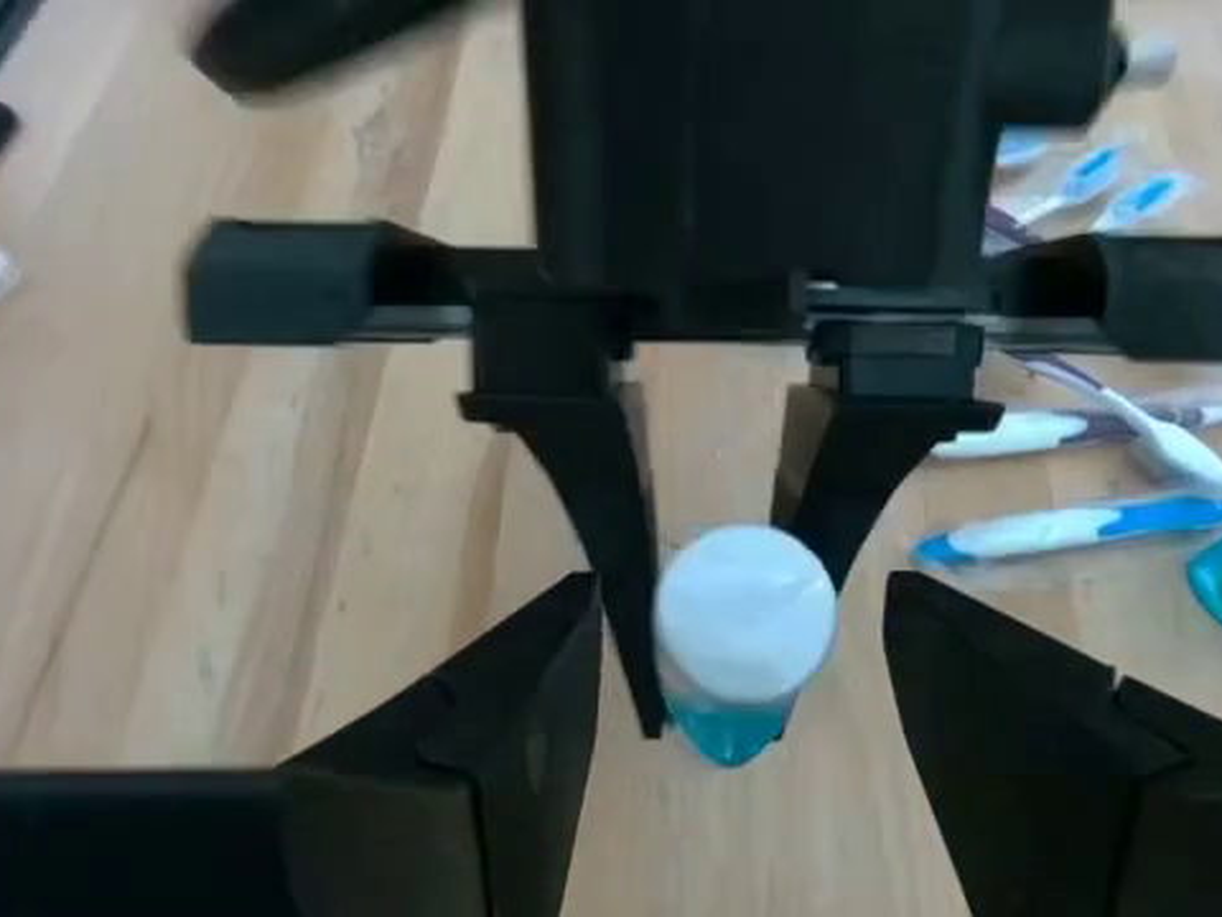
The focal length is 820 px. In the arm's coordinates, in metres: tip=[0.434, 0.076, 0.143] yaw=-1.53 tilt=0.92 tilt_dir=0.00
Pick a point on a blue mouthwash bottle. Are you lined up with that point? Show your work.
Blue mouthwash bottle: at (747, 602)
Where the gripper would land if lowered straight down: (743, 600)
Error right in the picture ≈ 0.000 m
Error up in the picture ≈ -0.002 m
Picture right, in the arm's axes = (cos(yaw), sin(yaw)) = (cos(-1.53), sin(-1.53)) = (0.041, -0.999)
Picture up, in the arm's axes = (-sin(yaw), cos(yaw)) = (0.999, 0.041)
Move = error right * picture right + error up * picture up = 0.000 * (0.041, -0.999) + (-0.002) * (0.999, 0.041) = (-0.002, 0.000) m
Goal = tip + move = (0.434, 0.076) + (-0.002, 0.000) = (0.432, 0.076) m
Length of the move = sqrt((-0.002)^2 + 0.000^2) = 0.002 m
Lined up (within 0.02 m)? 0.002 < 0.02, so yes
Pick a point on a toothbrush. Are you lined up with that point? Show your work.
Toothbrush: at (1034, 431)
Where the gripper would land if lowered straight down: (743, 600)
Error right in the picture ≈ 0.124 m
Error up in the picture ≈ 0.118 m
Picture right, in the arm's axes = (cos(yaw), sin(yaw)) = (cos(-1.53), sin(-1.53)) = (0.041, -0.999)
Picture up, in the arm's axes = (-sin(yaw), cos(yaw)) = (0.999, 0.041)
Move = error right * picture right + error up * picture up = 0.124 * (0.041, -0.999) + 0.118 * (0.999, 0.041) = (0.123, -0.119) m
Goal = tip + move = (0.434, 0.076) + (0.123, -0.119) = (0.557, -0.043) m
Length of the move = sqrt(0.123^2 + (-0.119)^2) = 0.171 m
Lined up (within 0.02 m)? 0.171 >= 0.02, so no
